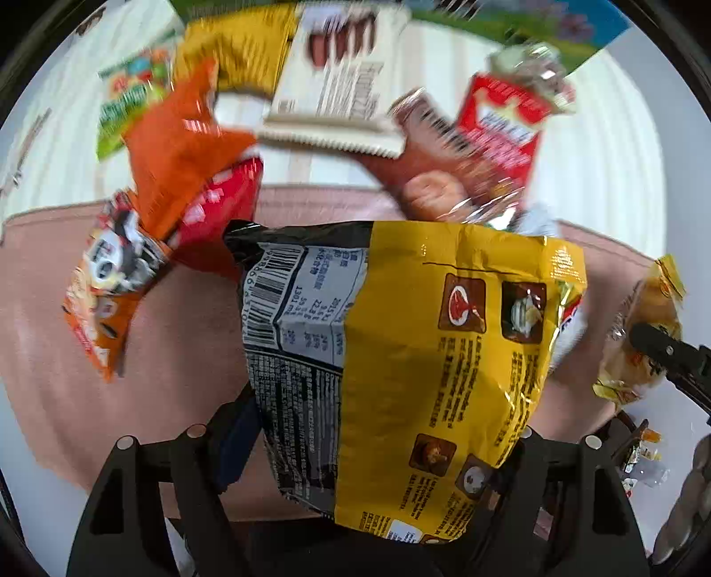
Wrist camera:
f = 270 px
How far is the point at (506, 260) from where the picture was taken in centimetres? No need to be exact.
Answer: 7 centimetres
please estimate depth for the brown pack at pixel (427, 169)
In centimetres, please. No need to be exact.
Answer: 19 centimetres
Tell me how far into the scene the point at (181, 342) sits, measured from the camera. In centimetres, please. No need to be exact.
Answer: 18 centimetres
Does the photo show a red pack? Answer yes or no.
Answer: yes
